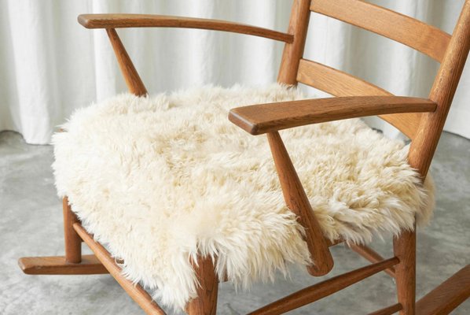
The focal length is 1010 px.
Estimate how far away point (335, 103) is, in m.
1.554
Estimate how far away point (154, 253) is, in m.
1.556
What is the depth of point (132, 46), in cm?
266.6
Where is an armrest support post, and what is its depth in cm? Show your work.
Position in the image: (300, 207)
Edges: (272, 133), (325, 273)
Size in pixels = √((325 - 272)² + (273 - 133)²) = 150 px
Real size ≈ 23.2 cm
Depth = focal length × real size / size in pixels = 1010 × 23.2 / 150 = 156.2 cm
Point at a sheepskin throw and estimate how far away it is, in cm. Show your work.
Position in the image: (223, 185)
Edges: (56, 179), (431, 194)
Size in pixels = √((431 - 56)² + (194 - 179)²) = 375 px
Real size ≈ 61.9 cm
Depth = focal length × real size / size in pixels = 1010 × 61.9 / 375 = 166.7 cm
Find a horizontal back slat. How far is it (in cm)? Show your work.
Position in the image: (352, 89)
Edges: (300, 64), (418, 125)
Size in pixels = √((418 - 300)² + (125 - 64)²) = 133 px
Real size ≈ 25.8 cm
Depth = focal length × real size / size in pixels = 1010 × 25.8 / 133 = 195.9 cm
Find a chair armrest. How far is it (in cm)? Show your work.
Position in the image: (177, 24)
Edges: (78, 17), (293, 36)
Size in pixels = √((293 - 78)² + (36 - 17)²) = 216 px
Real size ≈ 40.9 cm
Depth = focal length × real size / size in pixels = 1010 × 40.9 / 216 = 191.2 cm
